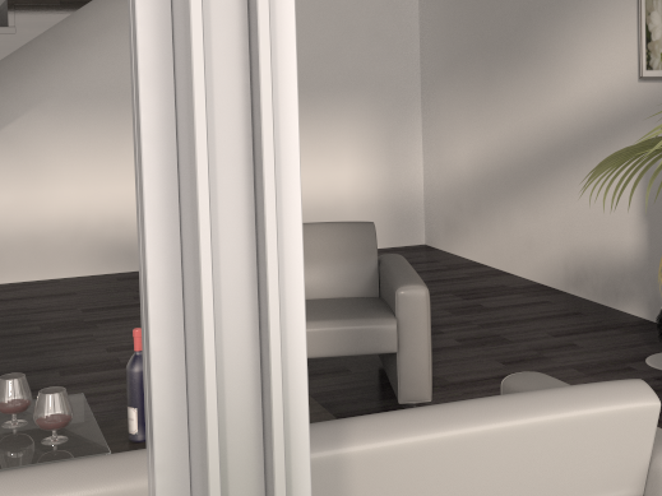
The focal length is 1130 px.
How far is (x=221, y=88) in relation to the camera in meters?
1.68

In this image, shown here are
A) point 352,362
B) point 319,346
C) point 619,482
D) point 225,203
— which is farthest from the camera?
point 352,362

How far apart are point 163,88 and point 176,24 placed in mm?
102

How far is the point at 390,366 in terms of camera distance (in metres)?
5.08

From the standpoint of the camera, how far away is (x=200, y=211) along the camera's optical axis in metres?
1.65

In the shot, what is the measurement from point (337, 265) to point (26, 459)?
2.22 metres

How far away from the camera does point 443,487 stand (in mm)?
2487

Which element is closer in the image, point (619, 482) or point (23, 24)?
point (619, 482)

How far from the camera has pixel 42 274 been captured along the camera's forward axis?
327 inches

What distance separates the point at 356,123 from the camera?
350 inches

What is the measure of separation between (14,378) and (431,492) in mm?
1791

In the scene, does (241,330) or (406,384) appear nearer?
(241,330)

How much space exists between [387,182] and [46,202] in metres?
2.62

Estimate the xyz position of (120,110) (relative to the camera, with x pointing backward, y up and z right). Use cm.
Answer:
(-830, 101, -153)

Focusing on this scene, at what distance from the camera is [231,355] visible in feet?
5.73

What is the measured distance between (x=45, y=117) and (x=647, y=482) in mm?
6287

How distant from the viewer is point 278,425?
1.73m

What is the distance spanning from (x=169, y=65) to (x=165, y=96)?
0.16 feet

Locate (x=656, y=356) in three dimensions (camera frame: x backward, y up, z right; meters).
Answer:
(-5.52, -0.53, 1.59)

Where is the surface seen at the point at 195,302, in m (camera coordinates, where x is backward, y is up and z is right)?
(-1.71, -0.08, -0.20)

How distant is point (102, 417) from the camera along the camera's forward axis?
16.3ft

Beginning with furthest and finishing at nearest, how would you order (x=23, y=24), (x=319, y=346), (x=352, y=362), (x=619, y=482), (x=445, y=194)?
(x=445, y=194) > (x=23, y=24) > (x=352, y=362) > (x=319, y=346) > (x=619, y=482)

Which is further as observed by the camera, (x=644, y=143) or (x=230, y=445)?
(x=644, y=143)
